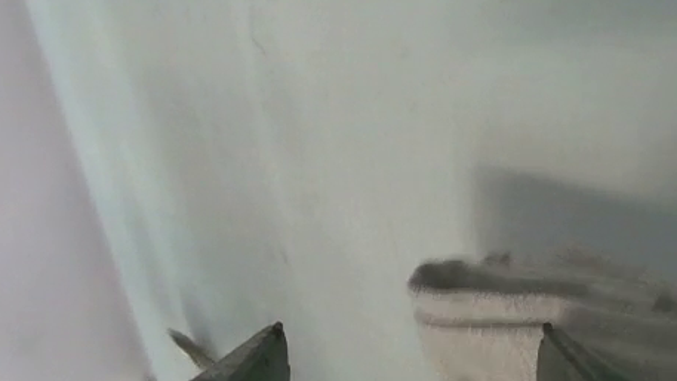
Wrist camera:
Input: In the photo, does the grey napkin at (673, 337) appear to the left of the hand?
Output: nope
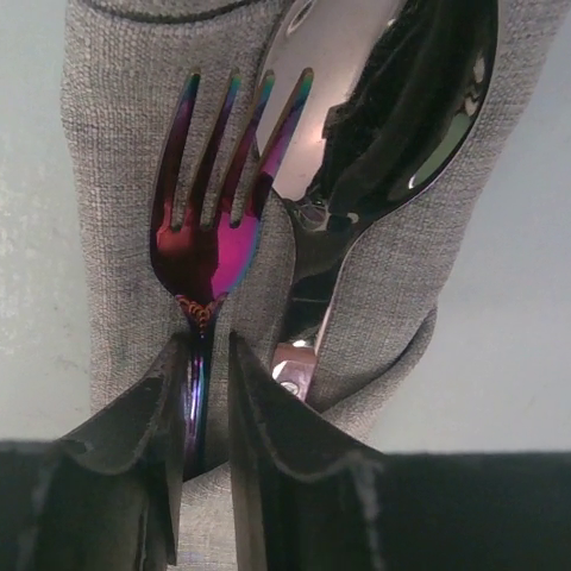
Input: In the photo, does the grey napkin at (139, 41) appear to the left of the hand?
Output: yep
